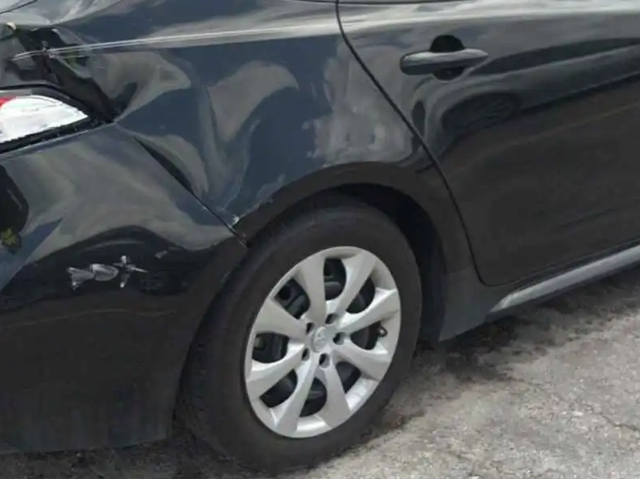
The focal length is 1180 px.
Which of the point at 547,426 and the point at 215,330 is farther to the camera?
the point at 547,426

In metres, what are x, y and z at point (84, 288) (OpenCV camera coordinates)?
(-0.49, 0.10, 2.47)

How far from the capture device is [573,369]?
139 inches

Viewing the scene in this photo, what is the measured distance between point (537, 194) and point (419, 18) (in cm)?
66

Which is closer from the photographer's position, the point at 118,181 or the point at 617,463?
the point at 118,181

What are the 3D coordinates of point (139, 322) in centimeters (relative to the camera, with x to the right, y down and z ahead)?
(-39, 18, 256)

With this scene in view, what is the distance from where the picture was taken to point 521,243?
3320 mm

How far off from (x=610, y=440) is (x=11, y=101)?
1793 mm

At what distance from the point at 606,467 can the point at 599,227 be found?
79cm

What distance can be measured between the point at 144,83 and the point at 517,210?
1216mm

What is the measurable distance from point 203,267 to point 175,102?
36cm

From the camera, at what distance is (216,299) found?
2674 mm

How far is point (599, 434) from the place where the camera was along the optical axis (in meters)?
3.19

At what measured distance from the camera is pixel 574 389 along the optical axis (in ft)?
11.2

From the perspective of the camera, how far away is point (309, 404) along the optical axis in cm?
299

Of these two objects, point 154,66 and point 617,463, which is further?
point 617,463

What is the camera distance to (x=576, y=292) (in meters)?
4.08

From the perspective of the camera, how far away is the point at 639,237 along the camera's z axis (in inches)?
145

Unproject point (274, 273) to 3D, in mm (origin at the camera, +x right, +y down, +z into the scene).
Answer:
(-105, 78, 2729)

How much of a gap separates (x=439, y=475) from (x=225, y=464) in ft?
1.78

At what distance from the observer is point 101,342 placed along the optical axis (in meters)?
2.54
